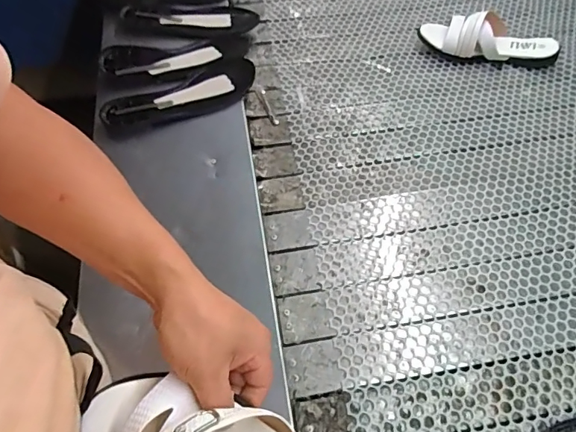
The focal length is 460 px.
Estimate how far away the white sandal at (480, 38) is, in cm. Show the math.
Edges: (418, 33), (559, 44)
Real size ≈ 25.8 cm
Size in pixels = sqrt((559 - 418)^2 + (44 - 33)^2) = 141 px
Depth = focal length * real size / size in pixels = 460 * 25.8 / 141 = 84.2 cm
